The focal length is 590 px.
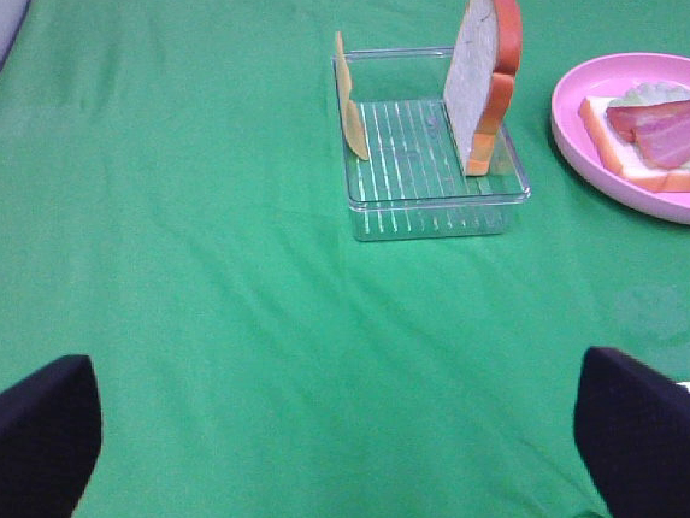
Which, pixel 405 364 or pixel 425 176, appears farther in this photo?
pixel 425 176

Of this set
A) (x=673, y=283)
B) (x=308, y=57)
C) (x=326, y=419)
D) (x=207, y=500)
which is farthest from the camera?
(x=308, y=57)

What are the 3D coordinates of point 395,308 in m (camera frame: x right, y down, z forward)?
(0.036, 0.035, 0.424)

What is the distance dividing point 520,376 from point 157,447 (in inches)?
9.15

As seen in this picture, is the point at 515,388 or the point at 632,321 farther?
the point at 632,321

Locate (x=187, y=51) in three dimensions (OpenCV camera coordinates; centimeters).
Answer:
(-16.4, -21.6, 61.0)

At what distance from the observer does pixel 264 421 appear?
37.2 cm

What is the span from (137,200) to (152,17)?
0.909 feet

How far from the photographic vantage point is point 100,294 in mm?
426

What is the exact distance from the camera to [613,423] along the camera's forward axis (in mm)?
110

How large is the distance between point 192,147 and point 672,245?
0.401 m

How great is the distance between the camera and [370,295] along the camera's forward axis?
43.0 centimetres

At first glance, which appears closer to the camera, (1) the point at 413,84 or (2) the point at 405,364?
(2) the point at 405,364

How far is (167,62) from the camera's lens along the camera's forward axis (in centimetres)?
59.7

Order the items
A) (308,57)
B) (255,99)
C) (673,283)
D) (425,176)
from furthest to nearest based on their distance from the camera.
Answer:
1. (308,57)
2. (255,99)
3. (425,176)
4. (673,283)

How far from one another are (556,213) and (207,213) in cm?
28.1

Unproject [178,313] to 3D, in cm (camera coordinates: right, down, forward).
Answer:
(-11.6, 3.8, 41.8)

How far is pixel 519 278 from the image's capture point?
0.442m

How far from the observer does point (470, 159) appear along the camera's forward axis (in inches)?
19.34

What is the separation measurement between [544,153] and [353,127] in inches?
6.72

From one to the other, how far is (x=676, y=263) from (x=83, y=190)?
1.536ft

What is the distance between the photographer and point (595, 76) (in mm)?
564

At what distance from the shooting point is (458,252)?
1.499 feet
